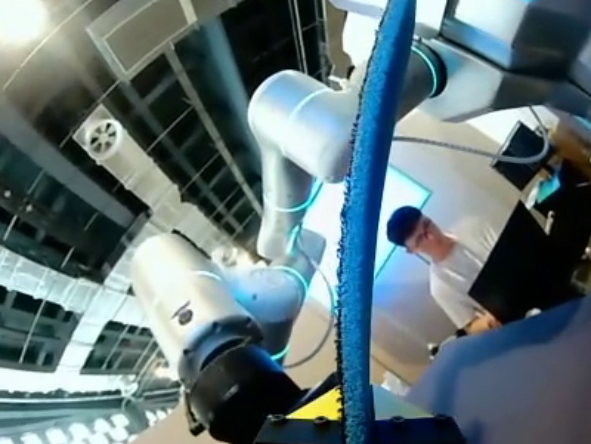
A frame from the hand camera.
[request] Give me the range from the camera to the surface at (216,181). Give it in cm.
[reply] 670.6
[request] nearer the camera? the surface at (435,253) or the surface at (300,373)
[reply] surface at (435,253)
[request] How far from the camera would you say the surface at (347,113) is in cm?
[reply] 40.7
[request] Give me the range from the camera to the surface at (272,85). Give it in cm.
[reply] 42.7
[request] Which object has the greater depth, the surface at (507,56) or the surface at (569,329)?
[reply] surface at (507,56)
